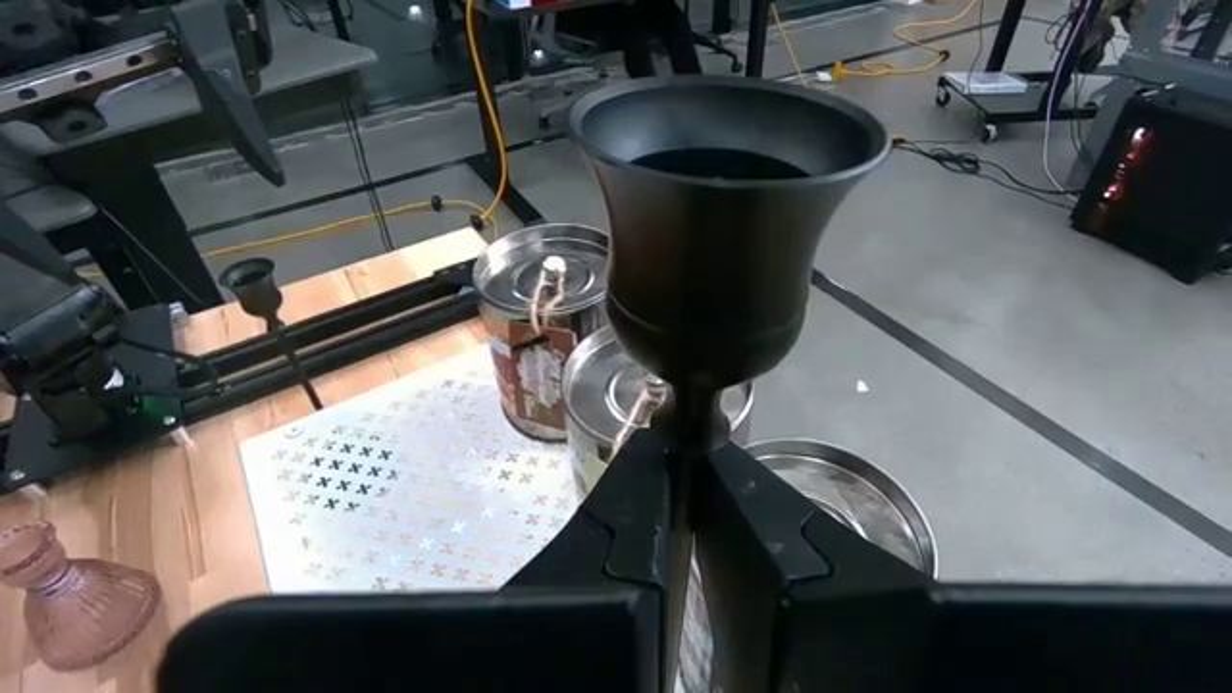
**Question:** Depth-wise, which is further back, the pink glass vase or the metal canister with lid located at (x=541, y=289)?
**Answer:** the pink glass vase

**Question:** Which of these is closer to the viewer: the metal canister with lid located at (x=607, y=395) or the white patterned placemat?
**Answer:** the metal canister with lid

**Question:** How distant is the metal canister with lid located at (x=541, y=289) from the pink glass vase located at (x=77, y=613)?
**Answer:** about 39.2 cm

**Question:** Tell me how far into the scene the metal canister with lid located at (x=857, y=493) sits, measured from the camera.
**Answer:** about 19.9 cm

